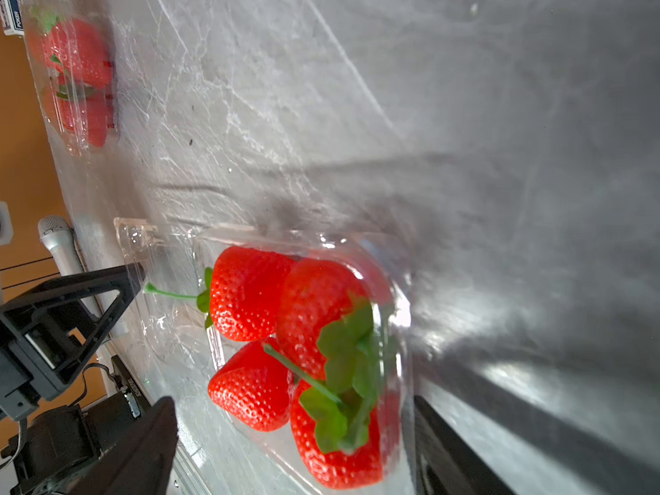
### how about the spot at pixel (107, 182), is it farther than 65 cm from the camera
No.

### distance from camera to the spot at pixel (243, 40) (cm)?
12.4 cm.

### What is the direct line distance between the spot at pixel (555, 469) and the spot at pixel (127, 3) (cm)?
29.6 cm.

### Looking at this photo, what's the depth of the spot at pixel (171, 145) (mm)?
185 mm.

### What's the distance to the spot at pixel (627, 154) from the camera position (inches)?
2.7 in.

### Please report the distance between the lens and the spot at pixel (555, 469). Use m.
0.094 m.

